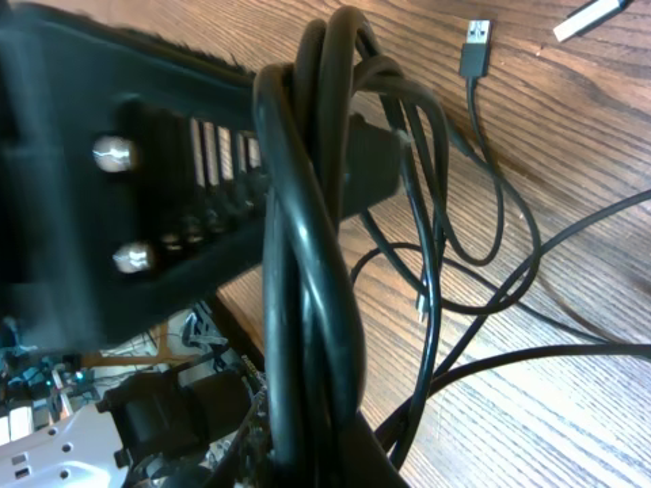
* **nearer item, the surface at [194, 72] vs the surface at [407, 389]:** The surface at [194, 72]
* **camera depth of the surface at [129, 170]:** 86mm
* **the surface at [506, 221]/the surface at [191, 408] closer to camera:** The surface at [506, 221]
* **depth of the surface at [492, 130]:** 259mm
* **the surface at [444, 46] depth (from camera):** 274mm
